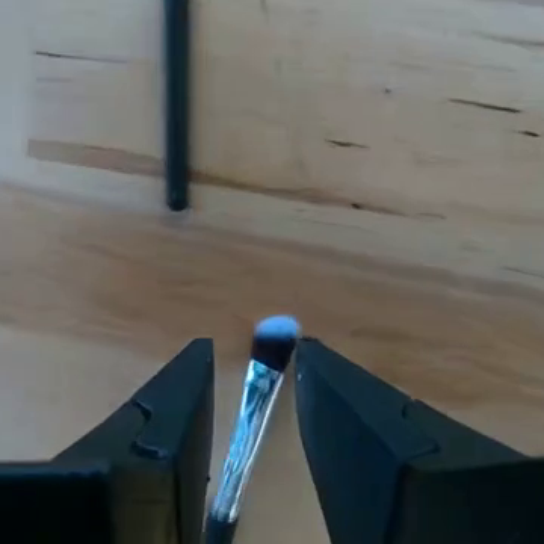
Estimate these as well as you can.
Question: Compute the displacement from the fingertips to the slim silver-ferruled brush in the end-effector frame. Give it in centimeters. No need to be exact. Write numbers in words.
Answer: Right by zero centimetres, then up by zero centimetres, then forward by one centimetre.

